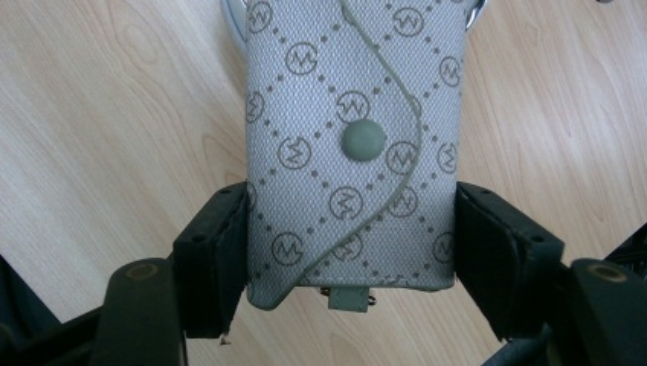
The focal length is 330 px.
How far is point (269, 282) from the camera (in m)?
0.083
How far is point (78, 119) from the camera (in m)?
0.197
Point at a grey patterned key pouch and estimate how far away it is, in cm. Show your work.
Pixel: (356, 60)
Opposite edges: (247, 153), (454, 156)
Size in the image = √((454 − 247)² + (156 − 153)²) = 207 px
Real size ≈ 5.2 cm
Distance = focal length × real size ÷ size in the image = 330 × 5.2 ÷ 207 = 8.3 cm
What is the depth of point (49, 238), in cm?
19.8
